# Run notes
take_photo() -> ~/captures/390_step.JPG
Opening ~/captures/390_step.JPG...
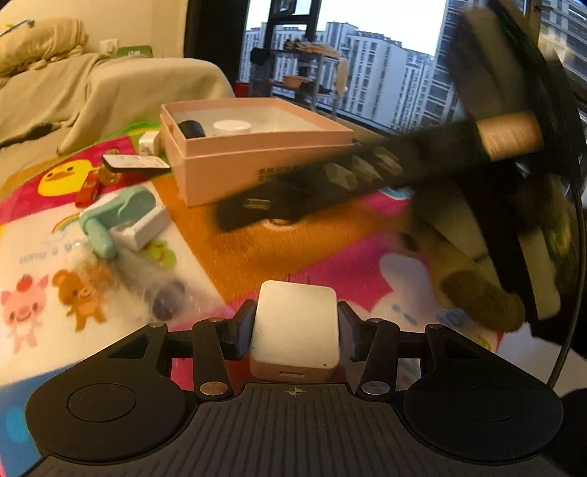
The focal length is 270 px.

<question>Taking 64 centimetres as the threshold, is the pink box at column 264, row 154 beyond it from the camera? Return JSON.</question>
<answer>{"estimate": false}</answer>
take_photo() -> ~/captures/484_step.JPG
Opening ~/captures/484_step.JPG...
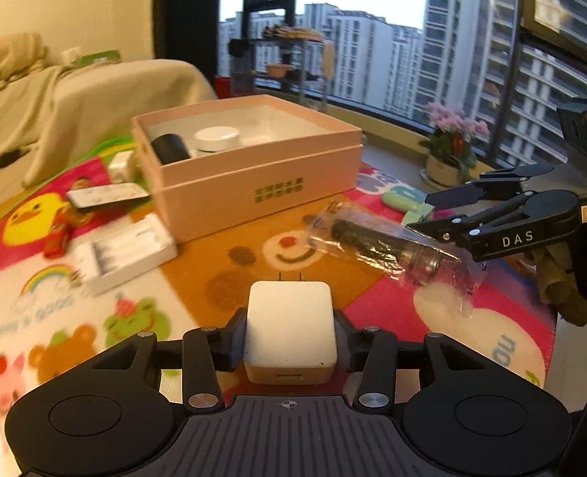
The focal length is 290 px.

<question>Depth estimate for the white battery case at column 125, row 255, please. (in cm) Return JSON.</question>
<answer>{"estimate_cm": 19.6}</answer>
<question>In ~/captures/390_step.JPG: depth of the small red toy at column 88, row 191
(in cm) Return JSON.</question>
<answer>{"estimate_cm": 23.2}</answer>
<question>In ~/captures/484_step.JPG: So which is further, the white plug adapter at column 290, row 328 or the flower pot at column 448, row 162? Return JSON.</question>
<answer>{"estimate": "flower pot"}</answer>
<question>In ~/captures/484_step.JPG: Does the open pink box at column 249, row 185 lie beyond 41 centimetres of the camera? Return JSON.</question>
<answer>{"estimate": false}</answer>
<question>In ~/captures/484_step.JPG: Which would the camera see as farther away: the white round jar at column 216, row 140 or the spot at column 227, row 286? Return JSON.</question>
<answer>{"estimate": "white round jar at column 216, row 140"}</answer>
